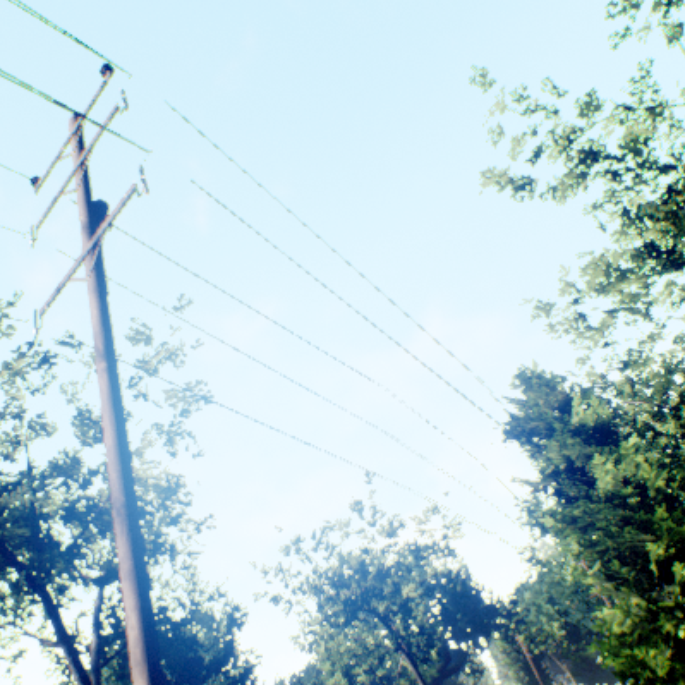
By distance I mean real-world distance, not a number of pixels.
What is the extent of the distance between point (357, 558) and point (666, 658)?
27372 millimetres

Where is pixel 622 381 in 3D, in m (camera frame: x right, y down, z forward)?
(21.84, 3.53, 44.76)

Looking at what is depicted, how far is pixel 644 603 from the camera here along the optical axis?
20054mm

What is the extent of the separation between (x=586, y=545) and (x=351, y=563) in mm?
24604

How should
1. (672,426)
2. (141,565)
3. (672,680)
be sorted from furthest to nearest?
(672,426) > (672,680) > (141,565)

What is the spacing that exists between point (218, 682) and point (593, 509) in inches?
1746

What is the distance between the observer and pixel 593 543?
21.5m

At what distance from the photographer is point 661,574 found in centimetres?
2099

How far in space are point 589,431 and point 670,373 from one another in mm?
20171

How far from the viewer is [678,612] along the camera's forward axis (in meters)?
19.1

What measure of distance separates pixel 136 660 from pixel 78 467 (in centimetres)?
1915

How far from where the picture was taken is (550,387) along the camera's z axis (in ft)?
82.5

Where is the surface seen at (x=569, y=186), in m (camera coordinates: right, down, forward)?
(8.76, -5.88, 23.09)

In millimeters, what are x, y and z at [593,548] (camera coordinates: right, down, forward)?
(9792, 8265, 21492)

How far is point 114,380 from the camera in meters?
4.96

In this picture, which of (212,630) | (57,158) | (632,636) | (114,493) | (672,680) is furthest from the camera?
(212,630)

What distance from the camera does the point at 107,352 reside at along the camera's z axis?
5.15m

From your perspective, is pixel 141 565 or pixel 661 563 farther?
pixel 661 563

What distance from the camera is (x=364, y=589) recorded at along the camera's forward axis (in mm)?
45774

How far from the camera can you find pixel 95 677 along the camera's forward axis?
19049 mm

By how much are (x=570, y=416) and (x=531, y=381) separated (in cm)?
250

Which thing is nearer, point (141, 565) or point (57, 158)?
point (141, 565)

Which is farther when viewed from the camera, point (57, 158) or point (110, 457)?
point (57, 158)
